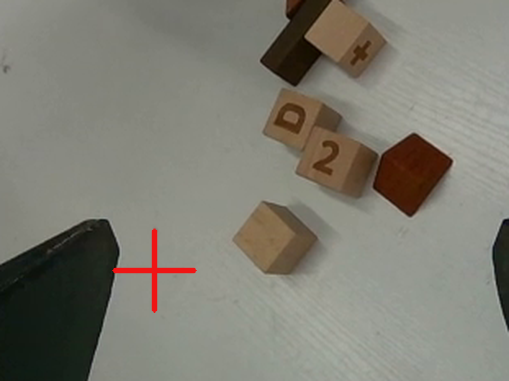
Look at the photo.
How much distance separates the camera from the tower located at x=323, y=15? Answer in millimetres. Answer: 368
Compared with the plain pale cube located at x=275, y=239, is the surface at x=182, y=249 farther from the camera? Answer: yes
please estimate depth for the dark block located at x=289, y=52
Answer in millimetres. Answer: 377
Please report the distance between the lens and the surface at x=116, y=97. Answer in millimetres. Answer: 475
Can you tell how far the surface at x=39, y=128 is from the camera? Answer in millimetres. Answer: 510
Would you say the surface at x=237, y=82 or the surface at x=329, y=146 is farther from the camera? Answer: surface at x=237, y=82
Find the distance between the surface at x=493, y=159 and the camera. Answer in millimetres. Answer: 338
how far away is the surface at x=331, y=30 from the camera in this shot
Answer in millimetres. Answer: 364
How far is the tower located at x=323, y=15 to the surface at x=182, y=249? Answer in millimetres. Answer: 175
